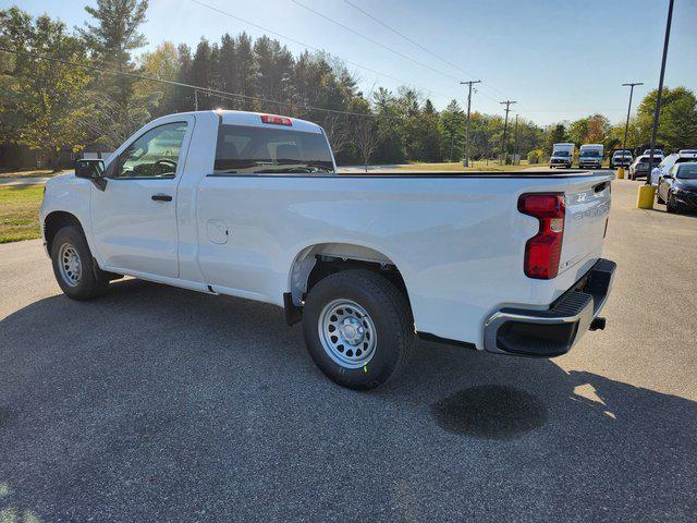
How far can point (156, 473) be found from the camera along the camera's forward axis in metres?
2.60

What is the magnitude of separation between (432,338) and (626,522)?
1.34 m

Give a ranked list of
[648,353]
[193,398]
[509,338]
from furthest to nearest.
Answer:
[648,353], [193,398], [509,338]

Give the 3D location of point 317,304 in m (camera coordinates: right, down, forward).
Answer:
(-0.23, 0.31, 3.50)

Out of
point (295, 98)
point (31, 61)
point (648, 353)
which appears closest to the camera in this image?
point (648, 353)

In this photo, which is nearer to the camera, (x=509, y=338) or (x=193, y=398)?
(x=509, y=338)

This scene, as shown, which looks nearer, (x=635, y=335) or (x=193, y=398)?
(x=193, y=398)

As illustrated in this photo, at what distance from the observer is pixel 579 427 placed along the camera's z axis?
305cm

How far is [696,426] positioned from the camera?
9.95ft

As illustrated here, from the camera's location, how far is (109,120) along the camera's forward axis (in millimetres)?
37188

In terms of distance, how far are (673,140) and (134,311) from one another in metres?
75.1

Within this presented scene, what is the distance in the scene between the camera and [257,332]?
4.70 metres

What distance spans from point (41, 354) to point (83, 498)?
2.19m

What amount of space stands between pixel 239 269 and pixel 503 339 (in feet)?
7.15

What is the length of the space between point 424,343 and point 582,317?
74.7 inches

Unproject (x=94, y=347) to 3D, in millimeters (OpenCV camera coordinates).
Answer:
(-2280, 767, 4293)

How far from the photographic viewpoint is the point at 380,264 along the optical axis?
11.4 feet

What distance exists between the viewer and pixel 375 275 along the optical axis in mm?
3320

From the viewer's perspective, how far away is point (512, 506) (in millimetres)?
2355

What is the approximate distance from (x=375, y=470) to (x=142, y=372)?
2.16m

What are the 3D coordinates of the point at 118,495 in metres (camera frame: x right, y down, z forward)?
(-1.17, 1.19, 2.43)

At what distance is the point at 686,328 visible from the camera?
483 centimetres

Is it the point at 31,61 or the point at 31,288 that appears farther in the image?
the point at 31,61
